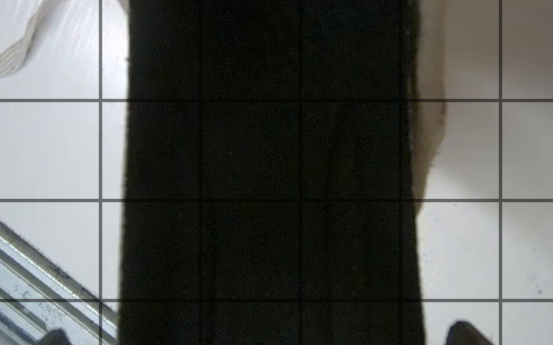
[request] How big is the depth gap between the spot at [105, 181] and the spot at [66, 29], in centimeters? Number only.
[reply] 3.1
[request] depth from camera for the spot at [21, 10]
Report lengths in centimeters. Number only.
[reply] 18.1
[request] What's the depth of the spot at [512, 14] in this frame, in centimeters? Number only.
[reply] 15.2
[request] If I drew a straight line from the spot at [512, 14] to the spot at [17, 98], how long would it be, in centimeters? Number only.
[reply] 23.4
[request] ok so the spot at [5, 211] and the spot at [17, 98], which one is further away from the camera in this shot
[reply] spot at [5, 211]
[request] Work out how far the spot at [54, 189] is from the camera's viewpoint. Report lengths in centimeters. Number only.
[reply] 22.1
